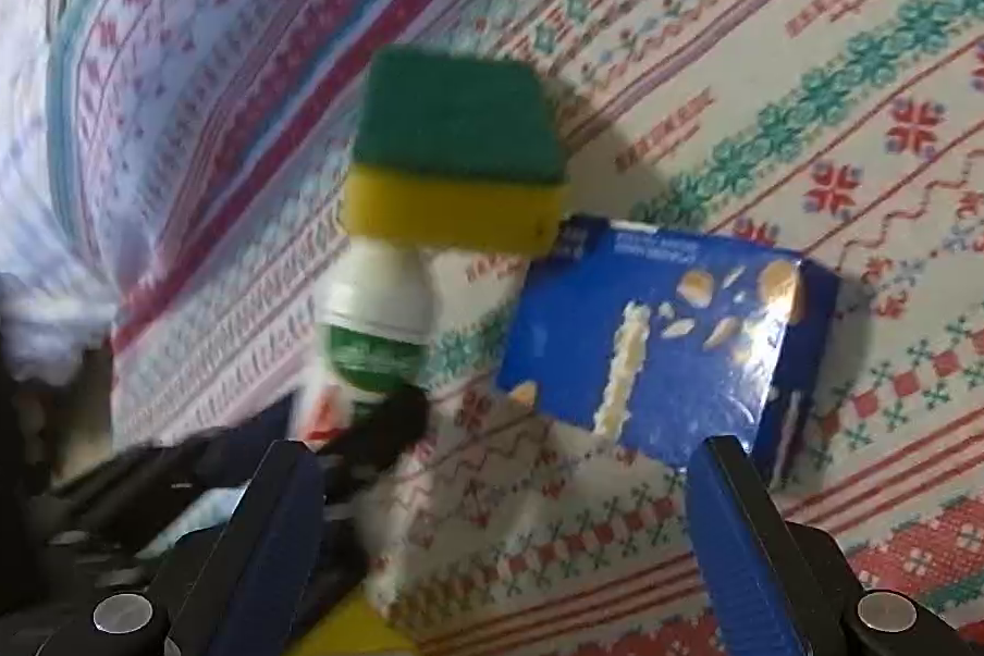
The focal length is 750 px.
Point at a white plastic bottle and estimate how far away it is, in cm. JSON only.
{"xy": [376, 296], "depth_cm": 22.6}
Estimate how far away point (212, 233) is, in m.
0.406
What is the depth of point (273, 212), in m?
0.383
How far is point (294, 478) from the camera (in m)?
0.095
